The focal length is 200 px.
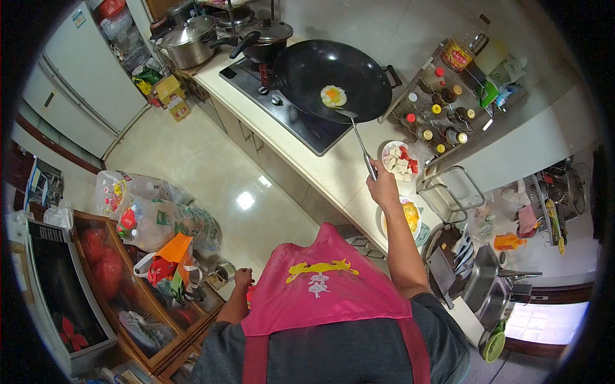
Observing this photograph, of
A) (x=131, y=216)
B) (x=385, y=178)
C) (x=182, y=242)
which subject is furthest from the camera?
(x=182, y=242)

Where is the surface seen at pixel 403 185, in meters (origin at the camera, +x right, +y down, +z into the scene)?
(0.402, -0.045, 0.754)

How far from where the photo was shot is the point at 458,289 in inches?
25.34

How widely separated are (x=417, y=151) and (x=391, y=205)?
45.4 centimetres

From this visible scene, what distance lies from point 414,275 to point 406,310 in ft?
0.647

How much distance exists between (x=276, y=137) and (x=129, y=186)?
0.844 meters

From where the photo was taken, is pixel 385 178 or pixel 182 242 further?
pixel 182 242

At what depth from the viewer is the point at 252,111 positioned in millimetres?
783

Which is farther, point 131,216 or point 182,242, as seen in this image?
point 182,242

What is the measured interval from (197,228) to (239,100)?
2.674 feet

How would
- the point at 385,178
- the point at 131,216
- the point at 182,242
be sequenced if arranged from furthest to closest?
1. the point at 182,242
2. the point at 131,216
3. the point at 385,178

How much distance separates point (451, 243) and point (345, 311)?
761 mm

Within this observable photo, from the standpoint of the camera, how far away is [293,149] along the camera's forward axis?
0.750 m

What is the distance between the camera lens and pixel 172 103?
1.331 meters

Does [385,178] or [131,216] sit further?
[131,216]

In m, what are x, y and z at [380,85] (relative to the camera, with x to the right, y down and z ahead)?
(0.302, -0.458, 0.690)

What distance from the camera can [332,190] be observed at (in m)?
0.729

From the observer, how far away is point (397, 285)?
0.401 metres

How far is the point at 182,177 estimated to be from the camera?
4.781 ft

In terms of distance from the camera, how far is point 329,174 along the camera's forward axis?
738 millimetres

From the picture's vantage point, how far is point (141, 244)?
2.291ft

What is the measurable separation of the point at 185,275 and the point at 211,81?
98.6 cm

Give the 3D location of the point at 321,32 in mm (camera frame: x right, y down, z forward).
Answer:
(77, -888, 791)
